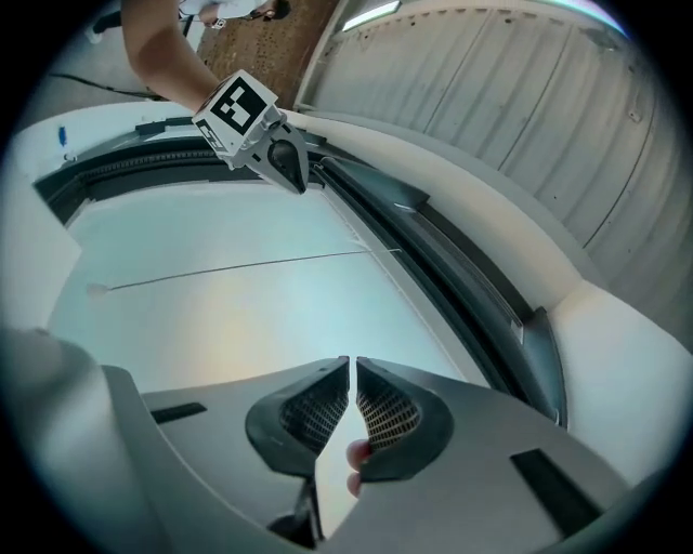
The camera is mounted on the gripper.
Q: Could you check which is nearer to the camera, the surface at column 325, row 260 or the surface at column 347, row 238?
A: the surface at column 325, row 260
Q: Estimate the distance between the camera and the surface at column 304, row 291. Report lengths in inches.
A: 9 inches
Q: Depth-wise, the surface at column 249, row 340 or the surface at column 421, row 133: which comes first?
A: the surface at column 249, row 340
